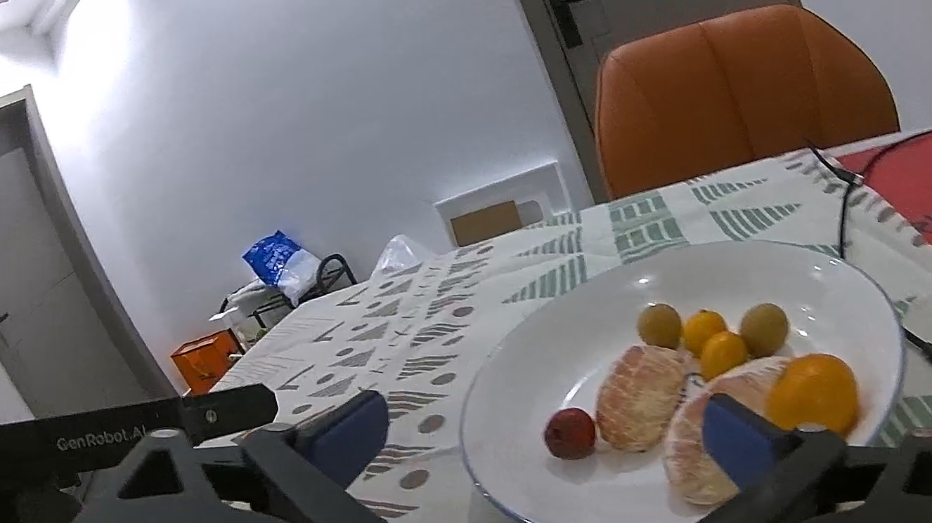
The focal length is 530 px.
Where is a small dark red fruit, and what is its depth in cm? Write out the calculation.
Position in the image: (568, 434)
Endpoints: (543, 433), (595, 433)
Size in pixels = 595 - 543 = 52 px
True size ≈ 2.4 cm
Depth = focal length * true size / size in pixels = 530 * 2.4 / 52 = 24.5 cm
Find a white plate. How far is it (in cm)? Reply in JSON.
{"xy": [553, 361], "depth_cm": 28.9}
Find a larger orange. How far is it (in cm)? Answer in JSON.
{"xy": [814, 389], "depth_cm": 17.3}
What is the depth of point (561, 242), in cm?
49.0
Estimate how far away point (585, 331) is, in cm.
30.3
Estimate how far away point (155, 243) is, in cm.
207.2
